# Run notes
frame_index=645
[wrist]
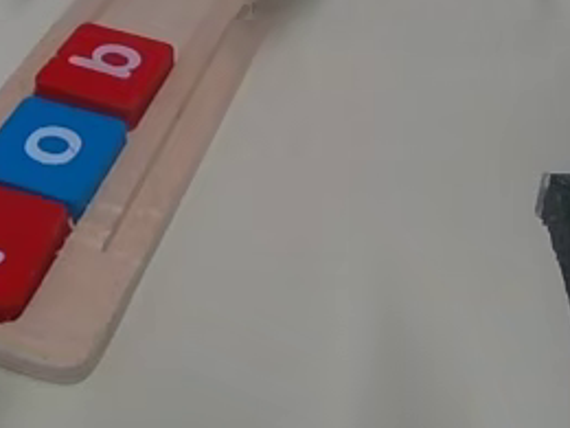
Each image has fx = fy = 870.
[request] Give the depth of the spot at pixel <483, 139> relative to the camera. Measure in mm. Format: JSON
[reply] {"value_mm": 241}
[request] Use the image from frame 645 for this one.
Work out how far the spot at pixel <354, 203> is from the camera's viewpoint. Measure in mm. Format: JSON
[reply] {"value_mm": 221}
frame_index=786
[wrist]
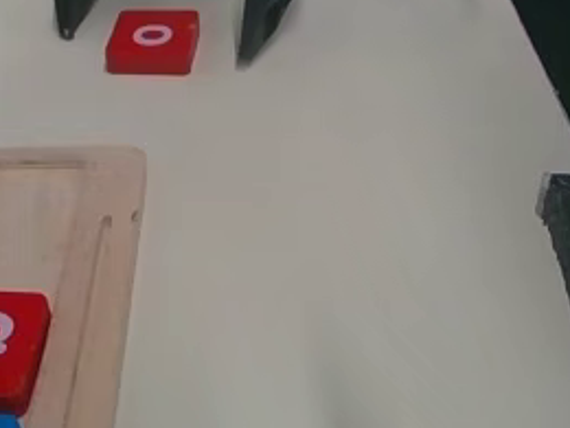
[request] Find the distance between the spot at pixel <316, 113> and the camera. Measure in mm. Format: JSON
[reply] {"value_mm": 286}
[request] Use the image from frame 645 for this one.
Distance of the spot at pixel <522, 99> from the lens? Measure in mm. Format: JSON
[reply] {"value_mm": 255}
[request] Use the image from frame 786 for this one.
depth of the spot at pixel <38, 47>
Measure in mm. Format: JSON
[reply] {"value_mm": 316}
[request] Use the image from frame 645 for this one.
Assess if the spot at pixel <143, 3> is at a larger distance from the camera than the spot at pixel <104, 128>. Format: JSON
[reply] {"value": true}
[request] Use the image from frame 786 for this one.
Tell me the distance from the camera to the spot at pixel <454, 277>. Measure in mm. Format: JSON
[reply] {"value_mm": 233}
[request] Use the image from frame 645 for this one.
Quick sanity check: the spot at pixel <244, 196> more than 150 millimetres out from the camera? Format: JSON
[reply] {"value": true}
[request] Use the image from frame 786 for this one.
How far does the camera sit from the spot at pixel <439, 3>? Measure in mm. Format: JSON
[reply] {"value_mm": 338}
